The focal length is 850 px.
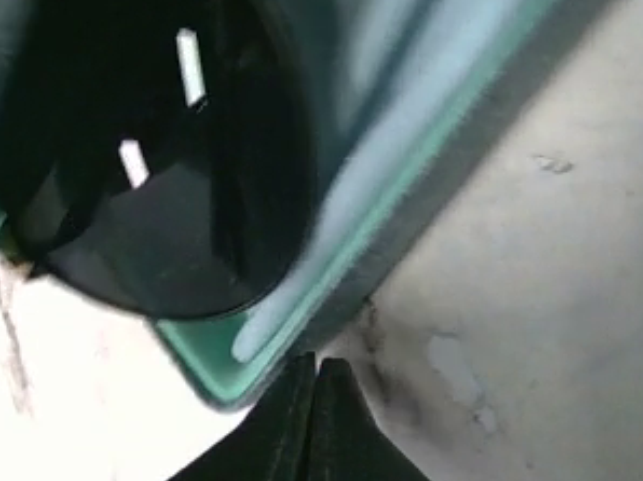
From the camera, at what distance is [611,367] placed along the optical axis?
120mm

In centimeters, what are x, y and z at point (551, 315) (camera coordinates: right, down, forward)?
(3.5, 1.1, 12.6)

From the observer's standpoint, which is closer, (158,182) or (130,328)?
(158,182)

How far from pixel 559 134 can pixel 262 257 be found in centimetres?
4.7

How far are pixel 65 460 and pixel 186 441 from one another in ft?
0.176

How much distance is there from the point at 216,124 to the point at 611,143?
55 millimetres

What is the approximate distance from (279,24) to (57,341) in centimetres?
13.2

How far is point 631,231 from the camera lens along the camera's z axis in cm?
11.6

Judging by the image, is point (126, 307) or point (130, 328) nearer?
point (126, 307)

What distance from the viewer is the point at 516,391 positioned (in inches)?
5.17

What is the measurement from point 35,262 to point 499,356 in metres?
0.075

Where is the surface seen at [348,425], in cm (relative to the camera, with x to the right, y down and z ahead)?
(0.4, 2.4, 10.7)

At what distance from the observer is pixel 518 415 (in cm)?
13.2

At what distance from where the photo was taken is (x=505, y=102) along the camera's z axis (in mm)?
126

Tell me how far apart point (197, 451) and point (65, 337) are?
52 millimetres

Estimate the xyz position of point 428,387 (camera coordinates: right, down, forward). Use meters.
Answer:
(0.018, 0.025, 0.143)

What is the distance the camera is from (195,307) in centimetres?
13.3

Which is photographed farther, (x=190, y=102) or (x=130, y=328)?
(x=130, y=328)

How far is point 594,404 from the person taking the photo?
0.123 m

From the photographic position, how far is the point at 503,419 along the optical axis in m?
0.134

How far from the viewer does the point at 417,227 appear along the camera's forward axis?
0.459ft
